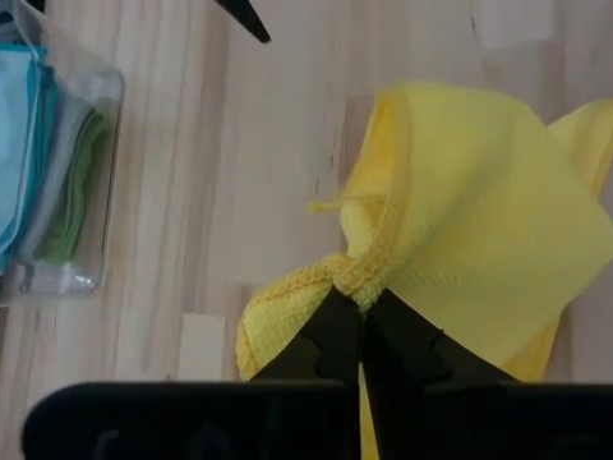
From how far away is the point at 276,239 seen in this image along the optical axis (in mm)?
314

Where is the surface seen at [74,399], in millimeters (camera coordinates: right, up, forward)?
(-19, -14, 34)

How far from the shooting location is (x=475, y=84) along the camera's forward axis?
0.871ft

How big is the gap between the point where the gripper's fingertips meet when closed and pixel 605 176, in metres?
0.20

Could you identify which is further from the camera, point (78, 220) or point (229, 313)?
point (78, 220)

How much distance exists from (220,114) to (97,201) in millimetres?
154

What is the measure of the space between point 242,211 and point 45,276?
0.792 feet

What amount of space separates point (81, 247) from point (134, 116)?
0.14 meters

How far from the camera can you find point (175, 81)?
388 mm

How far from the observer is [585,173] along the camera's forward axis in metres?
0.23

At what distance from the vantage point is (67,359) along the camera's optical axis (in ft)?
1.29

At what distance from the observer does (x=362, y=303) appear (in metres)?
0.09

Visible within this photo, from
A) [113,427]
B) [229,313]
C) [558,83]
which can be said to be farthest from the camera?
[229,313]

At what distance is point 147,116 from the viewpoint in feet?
1.30

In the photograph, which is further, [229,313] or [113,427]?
[229,313]

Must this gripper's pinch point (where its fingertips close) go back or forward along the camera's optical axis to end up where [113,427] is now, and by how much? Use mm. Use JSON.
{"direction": "back", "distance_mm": 74}

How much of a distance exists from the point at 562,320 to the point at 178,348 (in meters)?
0.28

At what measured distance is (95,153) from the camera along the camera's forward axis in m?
0.42

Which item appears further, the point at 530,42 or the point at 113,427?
the point at 530,42

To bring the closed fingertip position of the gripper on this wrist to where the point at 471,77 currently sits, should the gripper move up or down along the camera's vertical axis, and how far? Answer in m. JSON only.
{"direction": "up", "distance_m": 0.121}

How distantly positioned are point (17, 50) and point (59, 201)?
0.13 meters

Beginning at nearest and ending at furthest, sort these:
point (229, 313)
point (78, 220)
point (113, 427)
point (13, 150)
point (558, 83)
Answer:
point (113, 427) → point (558, 83) → point (229, 313) → point (13, 150) → point (78, 220)

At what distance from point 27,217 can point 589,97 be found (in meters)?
0.43

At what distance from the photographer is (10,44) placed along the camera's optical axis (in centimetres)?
37.1

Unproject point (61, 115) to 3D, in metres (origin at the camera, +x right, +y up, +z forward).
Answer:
(-0.215, 0.101, 0.373)

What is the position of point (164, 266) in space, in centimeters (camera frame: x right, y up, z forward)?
(-12.1, -3.1, 35.9)

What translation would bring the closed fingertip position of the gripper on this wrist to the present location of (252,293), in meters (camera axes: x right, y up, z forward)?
(-0.056, -0.028, 0.207)
